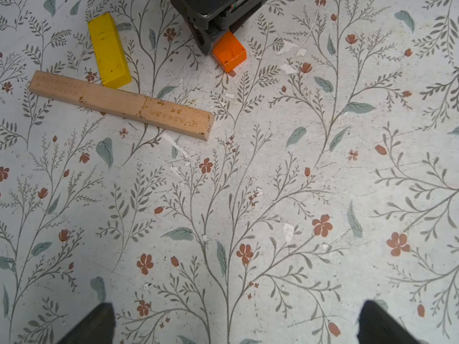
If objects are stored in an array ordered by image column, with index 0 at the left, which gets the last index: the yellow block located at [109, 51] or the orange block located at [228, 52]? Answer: the orange block
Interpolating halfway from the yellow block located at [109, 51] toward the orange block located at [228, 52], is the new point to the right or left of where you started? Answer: right
